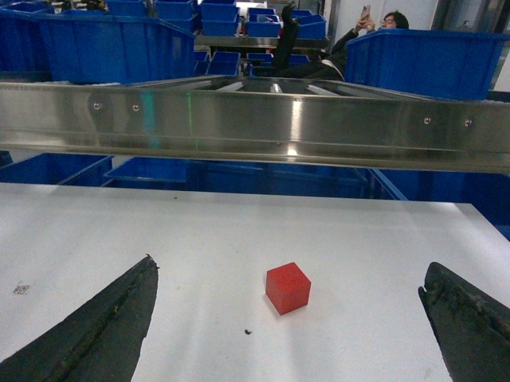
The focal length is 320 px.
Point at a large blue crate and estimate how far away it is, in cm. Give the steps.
Position in the image: (422, 65)
Opposite edges: (347, 60), (495, 67)
Size in pixels = sqrt((495 - 347)^2 + (67 - 60)^2) = 148 px
Actual size: about 44.3 cm
Distance = focal length * actual size / size in pixels = 320 * 44.3 / 148 = 95.8 cm
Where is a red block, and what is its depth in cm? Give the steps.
Position in the image: (288, 286)
Opposite edges: (279, 267), (296, 308)
Size in pixels = sqrt((296 - 279)^2 + (308 - 267)^2) = 44 px
Actual size: about 4.7 cm
Distance = focal length * actual size / size in pixels = 320 * 4.7 / 44 = 34.2 cm
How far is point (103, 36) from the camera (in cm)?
86.9
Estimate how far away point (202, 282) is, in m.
0.377
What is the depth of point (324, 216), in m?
0.512
